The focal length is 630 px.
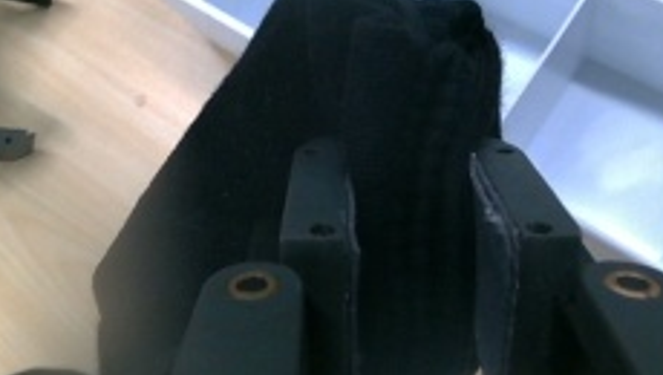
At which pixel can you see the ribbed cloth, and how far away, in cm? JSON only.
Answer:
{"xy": [373, 137], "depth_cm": 9.2}

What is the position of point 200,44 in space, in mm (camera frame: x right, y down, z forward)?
(-63, -69, 299)

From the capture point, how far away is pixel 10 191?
30.7 centimetres

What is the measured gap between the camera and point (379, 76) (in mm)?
91

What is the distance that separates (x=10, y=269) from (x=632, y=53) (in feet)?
0.919

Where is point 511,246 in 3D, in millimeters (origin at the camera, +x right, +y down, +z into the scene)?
(22, 7, 75)

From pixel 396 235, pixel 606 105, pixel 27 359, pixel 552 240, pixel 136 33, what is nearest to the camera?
pixel 552 240

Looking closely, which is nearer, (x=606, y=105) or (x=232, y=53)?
(x=606, y=105)

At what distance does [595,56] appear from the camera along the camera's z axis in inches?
9.31

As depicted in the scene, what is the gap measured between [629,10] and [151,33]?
21.8cm

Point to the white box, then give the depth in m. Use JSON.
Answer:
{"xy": [658, 21], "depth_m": 0.194}

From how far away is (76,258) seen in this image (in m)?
0.286

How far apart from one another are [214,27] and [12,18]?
0.577 feet

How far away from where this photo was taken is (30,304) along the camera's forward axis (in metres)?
0.285

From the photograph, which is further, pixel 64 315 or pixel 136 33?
pixel 136 33

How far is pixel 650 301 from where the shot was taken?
2.58 inches

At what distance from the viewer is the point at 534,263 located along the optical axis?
7.3 centimetres

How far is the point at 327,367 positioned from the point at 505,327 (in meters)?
0.022

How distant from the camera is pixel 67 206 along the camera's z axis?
295 mm
